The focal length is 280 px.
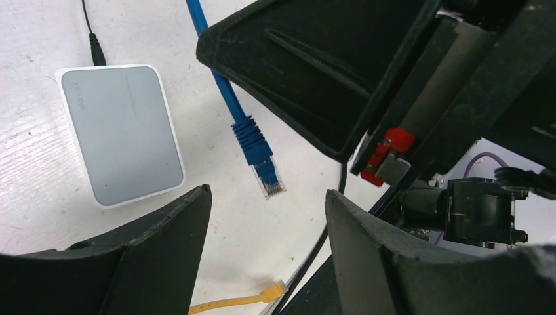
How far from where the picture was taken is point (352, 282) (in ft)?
0.313

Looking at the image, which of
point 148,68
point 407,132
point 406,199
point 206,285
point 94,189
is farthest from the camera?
point 406,199

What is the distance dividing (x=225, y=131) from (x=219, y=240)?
107mm

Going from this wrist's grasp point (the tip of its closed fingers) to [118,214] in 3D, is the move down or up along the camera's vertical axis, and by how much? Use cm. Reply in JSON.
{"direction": "down", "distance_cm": 2.7}

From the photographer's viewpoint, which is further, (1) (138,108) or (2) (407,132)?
(1) (138,108)

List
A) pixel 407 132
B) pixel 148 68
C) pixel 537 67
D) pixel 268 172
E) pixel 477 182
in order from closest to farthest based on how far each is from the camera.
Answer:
pixel 537 67 < pixel 407 132 < pixel 268 172 < pixel 148 68 < pixel 477 182

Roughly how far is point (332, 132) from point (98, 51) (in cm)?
20.5

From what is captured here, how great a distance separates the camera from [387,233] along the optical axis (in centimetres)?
8.6

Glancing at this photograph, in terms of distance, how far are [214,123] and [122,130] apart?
0.086m

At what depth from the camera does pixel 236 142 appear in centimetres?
29.0

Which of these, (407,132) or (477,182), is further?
(477,182)

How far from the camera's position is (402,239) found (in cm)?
8.0

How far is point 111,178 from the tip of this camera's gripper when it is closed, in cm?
13.0

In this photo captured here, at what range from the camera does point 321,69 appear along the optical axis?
0.096 m

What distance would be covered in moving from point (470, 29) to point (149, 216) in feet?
0.356

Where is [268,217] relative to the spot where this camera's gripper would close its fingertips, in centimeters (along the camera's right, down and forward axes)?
(-0.4, 4.4, 15.9)

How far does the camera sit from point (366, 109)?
85 mm

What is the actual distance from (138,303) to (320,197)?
0.954 ft

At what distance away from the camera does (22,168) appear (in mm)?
196

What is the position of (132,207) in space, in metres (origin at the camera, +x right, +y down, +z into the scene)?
(-0.119, 0.039, 0.234)

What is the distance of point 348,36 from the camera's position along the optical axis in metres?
0.091

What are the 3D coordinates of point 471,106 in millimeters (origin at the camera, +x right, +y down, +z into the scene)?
(46, -13, 65)

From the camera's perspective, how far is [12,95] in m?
0.195

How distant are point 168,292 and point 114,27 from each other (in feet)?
0.745

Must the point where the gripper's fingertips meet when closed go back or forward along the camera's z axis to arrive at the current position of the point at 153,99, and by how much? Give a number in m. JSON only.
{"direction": "forward", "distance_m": 0.077}

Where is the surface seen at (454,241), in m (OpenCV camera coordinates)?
(0.222, 0.100, 0.351)

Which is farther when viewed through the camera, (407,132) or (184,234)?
(184,234)
